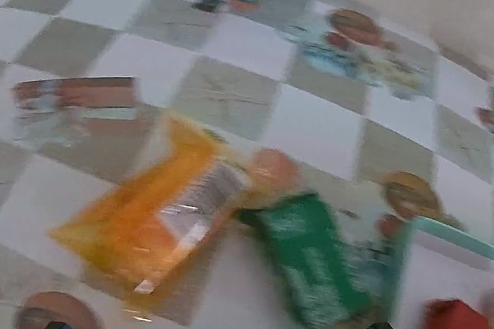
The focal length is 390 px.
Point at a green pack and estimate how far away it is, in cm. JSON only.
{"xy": [296, 230], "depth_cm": 20.1}
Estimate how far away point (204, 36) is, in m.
0.279
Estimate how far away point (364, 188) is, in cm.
24.5
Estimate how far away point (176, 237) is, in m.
0.175
